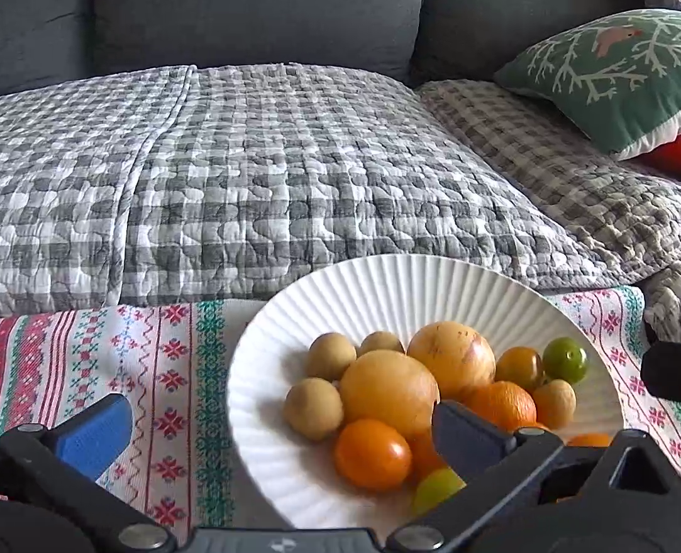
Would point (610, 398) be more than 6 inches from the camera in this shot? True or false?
true
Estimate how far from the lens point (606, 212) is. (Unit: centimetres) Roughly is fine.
38 centimetres
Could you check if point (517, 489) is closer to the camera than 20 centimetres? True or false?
true
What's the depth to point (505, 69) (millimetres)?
660 millimetres
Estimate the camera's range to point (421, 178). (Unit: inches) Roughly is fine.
14 inches
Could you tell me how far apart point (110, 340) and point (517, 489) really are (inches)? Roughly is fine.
10 inches
